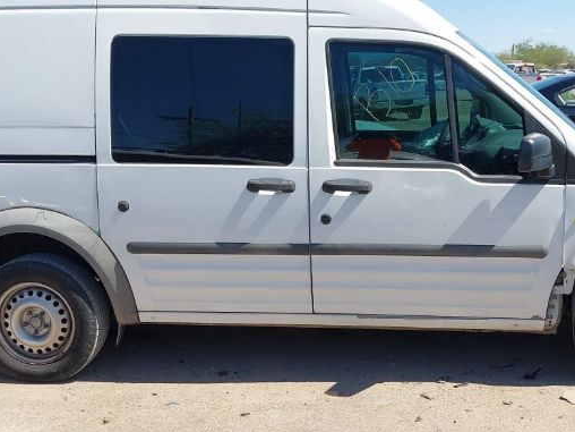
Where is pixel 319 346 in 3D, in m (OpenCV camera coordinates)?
(0.22, 0.88, 5.64)

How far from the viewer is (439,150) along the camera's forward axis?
4.68 m

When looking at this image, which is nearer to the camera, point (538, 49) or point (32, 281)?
point (32, 281)

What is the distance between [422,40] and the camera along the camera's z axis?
465 centimetres

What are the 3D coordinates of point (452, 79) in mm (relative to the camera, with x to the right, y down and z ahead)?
(932, -769, 4663)

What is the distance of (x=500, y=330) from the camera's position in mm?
4819

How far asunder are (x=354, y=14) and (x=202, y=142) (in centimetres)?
113

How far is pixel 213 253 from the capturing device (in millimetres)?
4849

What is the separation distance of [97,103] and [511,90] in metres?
2.35

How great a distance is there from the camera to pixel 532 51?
246ft

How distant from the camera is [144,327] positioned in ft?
20.1

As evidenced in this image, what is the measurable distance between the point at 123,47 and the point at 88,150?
62cm

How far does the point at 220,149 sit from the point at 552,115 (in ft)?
6.28

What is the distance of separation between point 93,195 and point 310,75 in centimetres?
144

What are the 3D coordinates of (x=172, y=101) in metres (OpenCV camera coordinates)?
(-0.66, -0.66, 4.81)

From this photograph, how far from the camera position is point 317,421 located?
4.51 m

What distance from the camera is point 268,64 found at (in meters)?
4.74

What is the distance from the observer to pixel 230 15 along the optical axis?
15.6 feet

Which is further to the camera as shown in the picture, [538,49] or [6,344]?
[538,49]

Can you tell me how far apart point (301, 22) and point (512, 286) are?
6.32ft

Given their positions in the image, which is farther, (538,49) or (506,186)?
(538,49)
